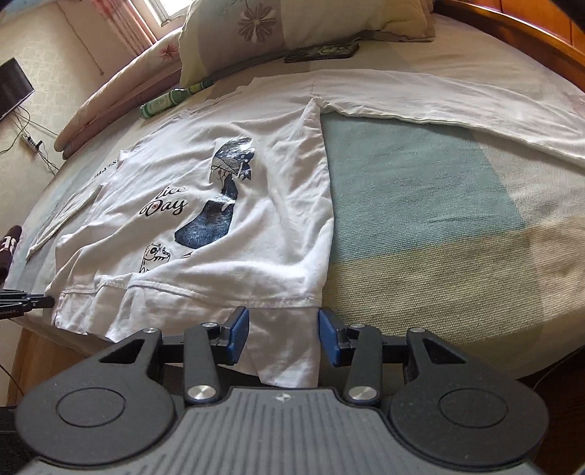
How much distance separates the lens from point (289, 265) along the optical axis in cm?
19.1

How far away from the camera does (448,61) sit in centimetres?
29.9

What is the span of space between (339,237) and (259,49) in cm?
59.9

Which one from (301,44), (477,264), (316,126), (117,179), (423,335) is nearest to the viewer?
(423,335)

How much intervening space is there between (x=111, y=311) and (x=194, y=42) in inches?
27.62

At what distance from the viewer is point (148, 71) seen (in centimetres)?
77.7

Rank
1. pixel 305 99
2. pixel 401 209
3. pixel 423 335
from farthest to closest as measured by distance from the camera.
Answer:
1. pixel 305 99
2. pixel 401 209
3. pixel 423 335

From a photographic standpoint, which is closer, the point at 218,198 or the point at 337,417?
the point at 337,417

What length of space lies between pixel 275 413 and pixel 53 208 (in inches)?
38.20

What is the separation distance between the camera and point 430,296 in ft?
0.481

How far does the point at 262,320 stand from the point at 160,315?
8.6 centimetres

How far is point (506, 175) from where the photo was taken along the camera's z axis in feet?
0.518

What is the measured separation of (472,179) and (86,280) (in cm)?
44.5

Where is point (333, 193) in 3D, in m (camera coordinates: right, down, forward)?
(0.042, -0.047, 0.219)

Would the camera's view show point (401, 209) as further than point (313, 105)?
No

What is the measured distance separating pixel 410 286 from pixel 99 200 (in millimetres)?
532

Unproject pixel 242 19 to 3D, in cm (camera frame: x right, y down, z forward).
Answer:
(-9.8, -56.3, 47.7)

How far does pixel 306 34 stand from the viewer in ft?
1.559

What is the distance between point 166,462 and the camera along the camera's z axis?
0.034m

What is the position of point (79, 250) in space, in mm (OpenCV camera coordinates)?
(-293, 0, 314)

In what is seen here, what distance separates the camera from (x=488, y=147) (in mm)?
178

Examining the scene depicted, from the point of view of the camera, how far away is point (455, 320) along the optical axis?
0.438 ft

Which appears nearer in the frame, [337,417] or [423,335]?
[337,417]
